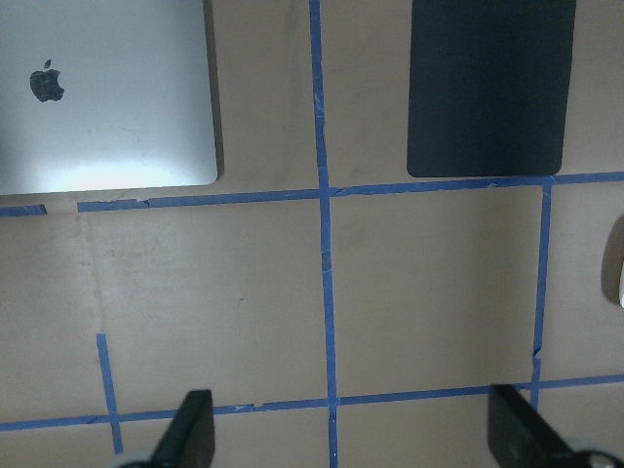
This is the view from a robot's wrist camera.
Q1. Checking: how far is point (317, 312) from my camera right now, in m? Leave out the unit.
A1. 0.485

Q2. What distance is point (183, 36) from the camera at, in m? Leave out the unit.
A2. 0.415

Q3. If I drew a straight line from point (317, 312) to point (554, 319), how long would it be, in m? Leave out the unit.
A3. 0.266

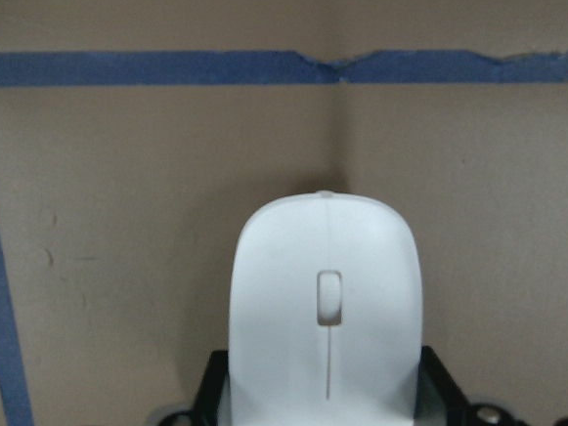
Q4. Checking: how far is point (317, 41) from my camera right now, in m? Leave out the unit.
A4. 0.139

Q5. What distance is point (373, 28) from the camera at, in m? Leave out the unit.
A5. 0.139

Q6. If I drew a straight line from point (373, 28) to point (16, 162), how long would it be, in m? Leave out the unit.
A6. 0.119

